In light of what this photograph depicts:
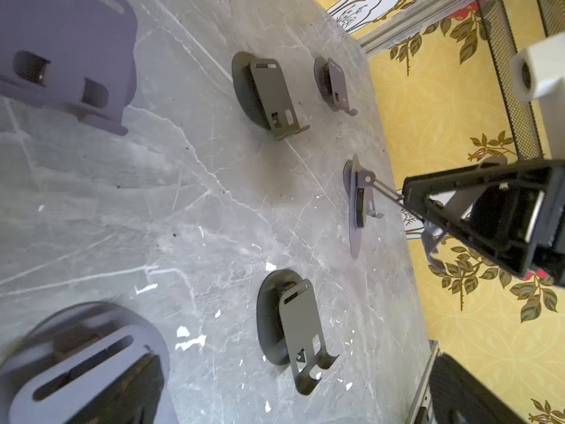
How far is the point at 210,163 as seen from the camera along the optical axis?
0.794 ft

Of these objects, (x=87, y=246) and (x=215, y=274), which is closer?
(x=87, y=246)

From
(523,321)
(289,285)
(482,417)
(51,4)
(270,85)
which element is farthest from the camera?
(523,321)

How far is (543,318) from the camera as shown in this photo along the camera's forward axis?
56.9 centimetres

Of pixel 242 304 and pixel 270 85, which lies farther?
pixel 270 85

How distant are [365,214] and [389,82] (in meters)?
0.425

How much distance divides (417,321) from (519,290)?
23.0 cm

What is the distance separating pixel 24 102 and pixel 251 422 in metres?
0.244

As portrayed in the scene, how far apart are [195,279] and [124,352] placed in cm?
6.8

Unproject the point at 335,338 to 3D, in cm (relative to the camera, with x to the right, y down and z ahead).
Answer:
(6.5, 14.5, 33.8)

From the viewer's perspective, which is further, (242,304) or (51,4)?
(242,304)

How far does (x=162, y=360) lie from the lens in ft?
0.588

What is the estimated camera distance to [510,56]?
1.789 ft

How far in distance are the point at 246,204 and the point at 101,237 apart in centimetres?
12.3

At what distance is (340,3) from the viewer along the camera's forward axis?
56.8 cm

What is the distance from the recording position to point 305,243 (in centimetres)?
32.8

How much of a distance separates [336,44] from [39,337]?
23.35 inches

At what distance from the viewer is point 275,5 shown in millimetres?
385

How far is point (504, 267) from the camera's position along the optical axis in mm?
177

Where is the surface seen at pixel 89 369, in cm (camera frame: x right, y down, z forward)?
(-9.4, 7.2, 13.8)

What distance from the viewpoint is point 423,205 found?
8.06 inches

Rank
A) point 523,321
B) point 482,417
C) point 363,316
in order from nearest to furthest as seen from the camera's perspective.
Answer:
point 482,417, point 363,316, point 523,321

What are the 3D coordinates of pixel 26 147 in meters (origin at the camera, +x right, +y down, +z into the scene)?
(-0.133, -0.031, 0.149)
